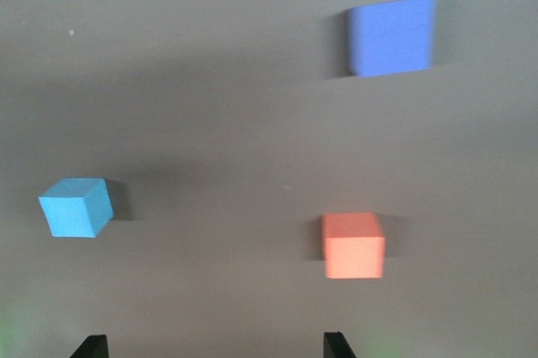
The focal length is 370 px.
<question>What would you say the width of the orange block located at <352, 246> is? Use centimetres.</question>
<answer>I'd put it at 7.5 centimetres.</answer>
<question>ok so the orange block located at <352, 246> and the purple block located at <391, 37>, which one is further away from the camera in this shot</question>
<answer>The orange block, I'd say.</answer>
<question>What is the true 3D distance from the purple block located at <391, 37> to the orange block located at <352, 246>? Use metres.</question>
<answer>Roughly 0.229 metres.</answer>
